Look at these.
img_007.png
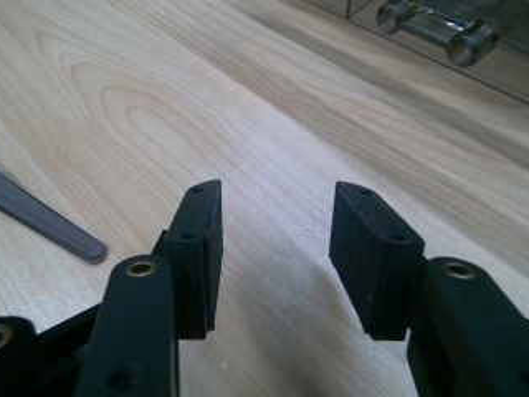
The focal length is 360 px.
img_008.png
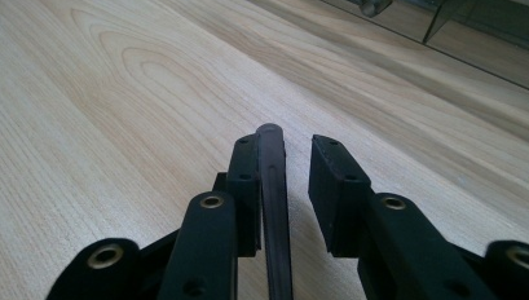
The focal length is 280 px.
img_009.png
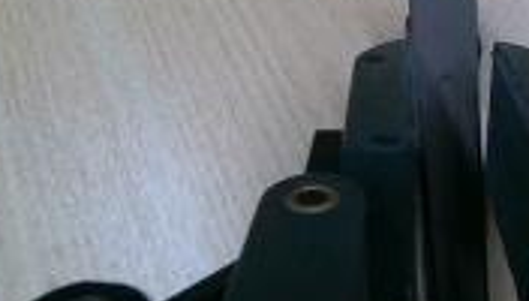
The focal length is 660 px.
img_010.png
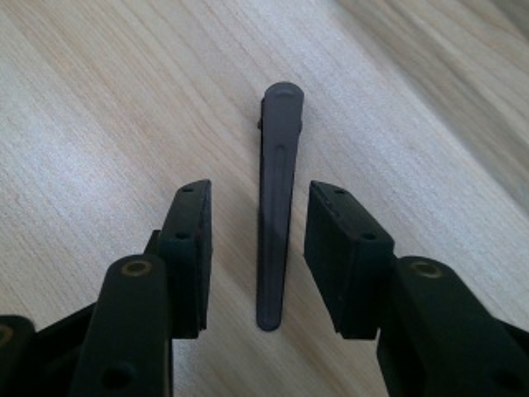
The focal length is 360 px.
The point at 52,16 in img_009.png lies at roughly 14.2cm from the camera.
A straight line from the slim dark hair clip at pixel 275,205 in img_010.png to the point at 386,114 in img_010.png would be 5.0cm long.
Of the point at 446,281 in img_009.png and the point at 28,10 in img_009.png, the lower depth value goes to the point at 446,281 in img_009.png.
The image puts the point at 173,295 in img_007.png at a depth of 6.1cm.
